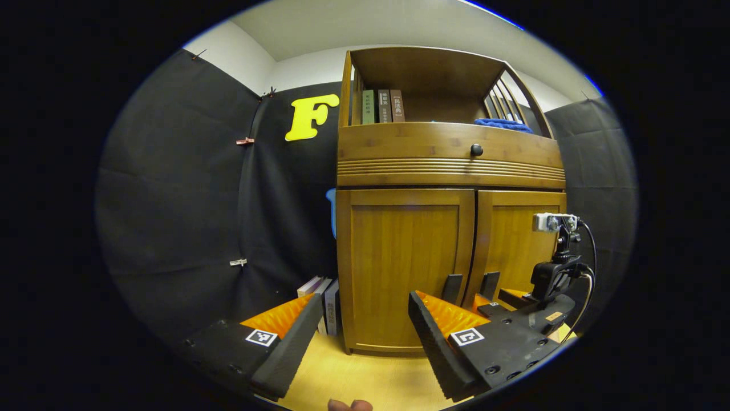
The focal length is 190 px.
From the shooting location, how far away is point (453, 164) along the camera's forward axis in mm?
320

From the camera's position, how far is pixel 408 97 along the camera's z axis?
69.7 cm

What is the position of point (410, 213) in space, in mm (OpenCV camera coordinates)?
(89, 11, 344)

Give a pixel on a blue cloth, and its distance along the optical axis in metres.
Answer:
(502, 123), 0.350 metres

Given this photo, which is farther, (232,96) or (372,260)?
(232,96)

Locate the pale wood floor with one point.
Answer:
(365, 382)

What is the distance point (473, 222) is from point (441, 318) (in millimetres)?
282

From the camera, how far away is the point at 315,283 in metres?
0.607

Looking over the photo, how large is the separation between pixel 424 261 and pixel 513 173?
288 mm

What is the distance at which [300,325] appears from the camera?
88 millimetres

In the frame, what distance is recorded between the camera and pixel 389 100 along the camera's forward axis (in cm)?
56.0

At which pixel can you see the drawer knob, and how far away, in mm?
(476, 150), 288 mm

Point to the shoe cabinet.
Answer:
(450, 171)

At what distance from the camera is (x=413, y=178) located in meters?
0.337

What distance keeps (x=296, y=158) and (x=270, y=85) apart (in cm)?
81.3

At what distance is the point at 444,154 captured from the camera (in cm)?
32.3

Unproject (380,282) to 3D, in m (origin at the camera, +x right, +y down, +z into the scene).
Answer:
(0.034, 0.180, 0.361)

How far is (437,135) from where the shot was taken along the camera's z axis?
0.326 meters

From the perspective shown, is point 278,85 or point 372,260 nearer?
point 372,260

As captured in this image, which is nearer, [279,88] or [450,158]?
[450,158]

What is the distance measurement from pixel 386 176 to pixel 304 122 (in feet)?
2.473
